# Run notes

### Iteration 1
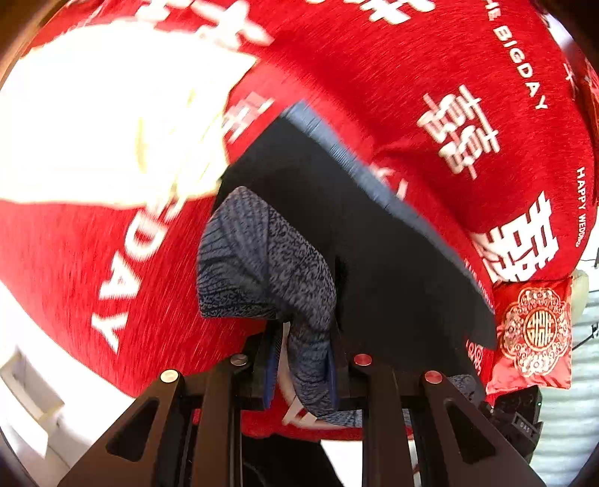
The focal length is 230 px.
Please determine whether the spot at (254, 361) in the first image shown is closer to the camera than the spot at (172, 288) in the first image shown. yes
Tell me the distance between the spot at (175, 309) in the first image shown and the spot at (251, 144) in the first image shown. roughly 0.170 m

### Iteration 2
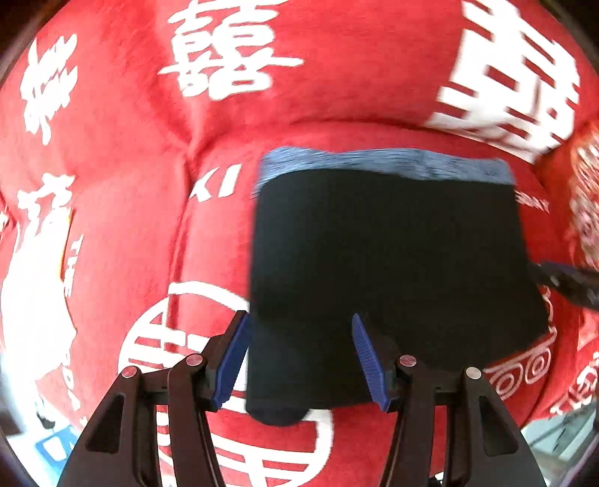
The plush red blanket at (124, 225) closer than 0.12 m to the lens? no
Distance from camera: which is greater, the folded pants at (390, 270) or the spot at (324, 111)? the spot at (324, 111)
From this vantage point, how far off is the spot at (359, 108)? roughly 0.233 m
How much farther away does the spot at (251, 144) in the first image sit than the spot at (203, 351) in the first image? roughly 0.053 m
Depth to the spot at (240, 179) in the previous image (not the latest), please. roughly 0.193 m
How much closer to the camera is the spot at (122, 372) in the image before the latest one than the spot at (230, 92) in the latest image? 0.080 m
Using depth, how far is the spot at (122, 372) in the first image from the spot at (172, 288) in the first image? roughly 0.085 m
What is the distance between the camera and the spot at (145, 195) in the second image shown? roughly 0.281 m
